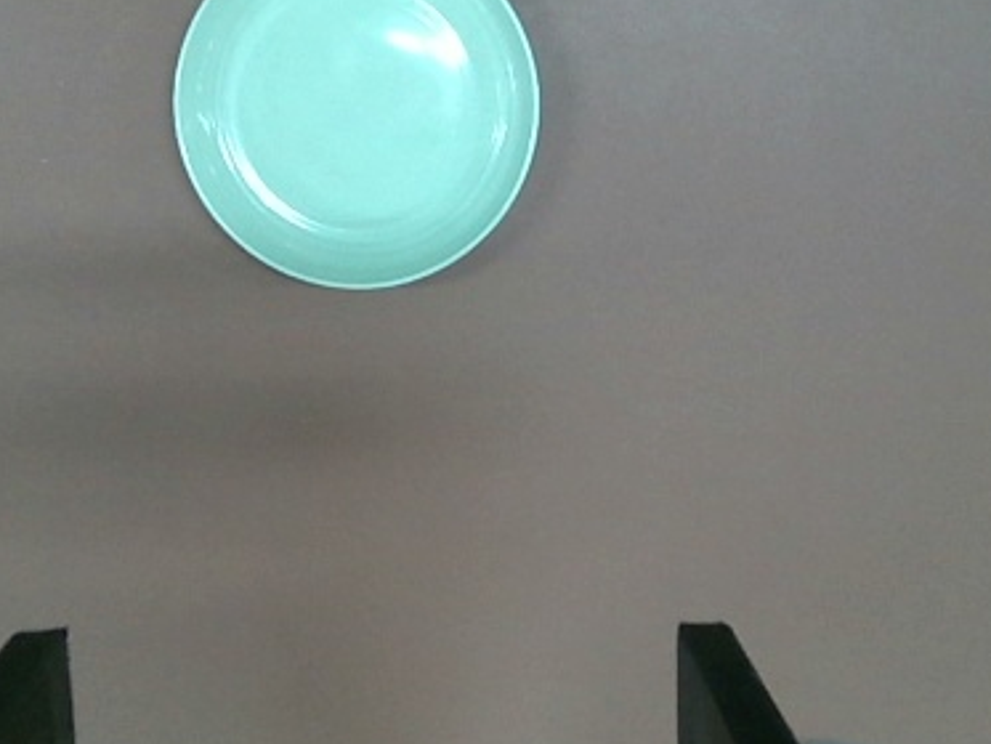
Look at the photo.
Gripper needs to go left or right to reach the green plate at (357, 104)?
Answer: left
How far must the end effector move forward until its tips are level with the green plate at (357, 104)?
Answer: approx. 0.428 m
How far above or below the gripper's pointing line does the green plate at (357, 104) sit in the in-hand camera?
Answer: 0.103 m up
